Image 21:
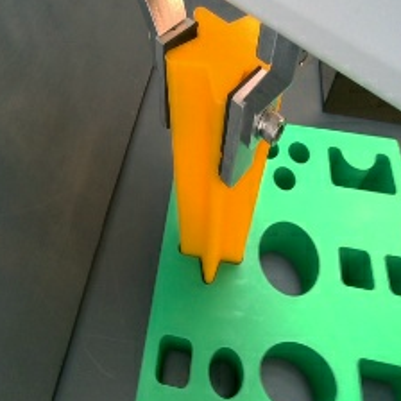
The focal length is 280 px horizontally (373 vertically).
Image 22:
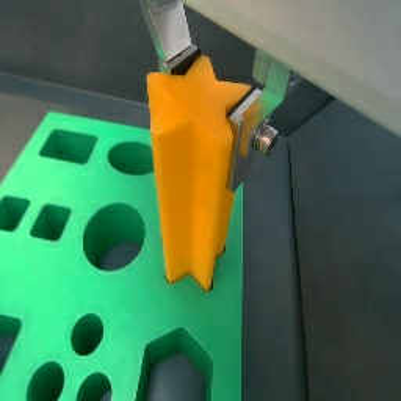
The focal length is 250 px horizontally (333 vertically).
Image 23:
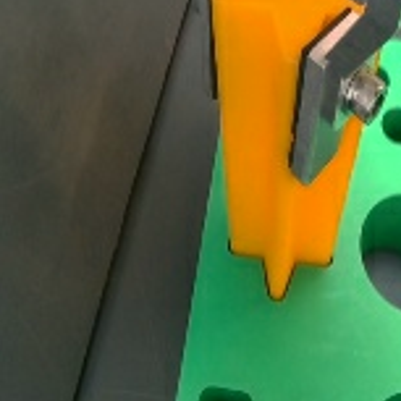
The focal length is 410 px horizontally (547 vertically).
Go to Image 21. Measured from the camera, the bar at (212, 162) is 0.14 meters away.
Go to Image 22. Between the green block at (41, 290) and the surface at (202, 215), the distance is 0.14 meters.
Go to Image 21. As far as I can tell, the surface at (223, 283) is 0.24 meters from the camera.
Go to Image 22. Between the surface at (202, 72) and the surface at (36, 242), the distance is 0.17 meters.
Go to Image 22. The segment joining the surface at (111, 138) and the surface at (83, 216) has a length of 0.08 meters.
